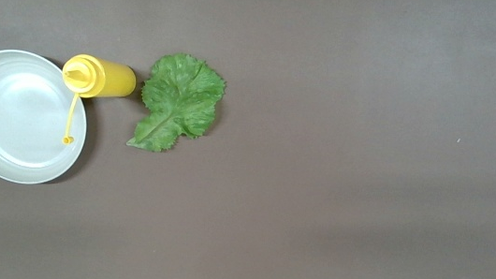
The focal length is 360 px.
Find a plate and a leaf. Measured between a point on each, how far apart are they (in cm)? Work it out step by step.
Plate: at (13, 97), depth ≈ 54.9 cm
Leaf: at (182, 92), depth ≈ 53.2 cm
Gap across the image ≈ 26.1 cm
Depth gap = 54.9 - 53.2 = 1.7 cm
Total distance = √(gap across the image² + depth gap²) = √(26.1² + 1.7²) = 26.2 cm
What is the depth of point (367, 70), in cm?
52.6
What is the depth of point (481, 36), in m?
0.511
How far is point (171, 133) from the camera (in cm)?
54.6
